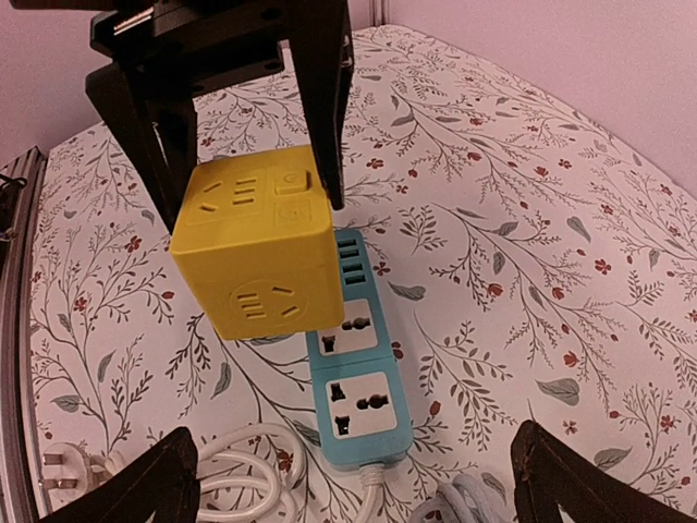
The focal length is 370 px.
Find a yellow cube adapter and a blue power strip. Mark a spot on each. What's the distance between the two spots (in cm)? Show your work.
Yellow cube adapter: pixel (256, 251), depth ≈ 12.2 cm
Blue power strip: pixel (354, 376), depth ≈ 20.0 cm
Difference in the image plane ≈ 7.6 cm
Depth difference = 20.0 - 12.2 = 7.8 cm
Distance = √(difference in the image plane² + depth difference²) = √(7.6² + 7.8²) = 10.9 cm
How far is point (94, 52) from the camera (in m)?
0.45
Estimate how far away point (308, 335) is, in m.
0.22
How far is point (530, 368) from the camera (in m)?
0.22
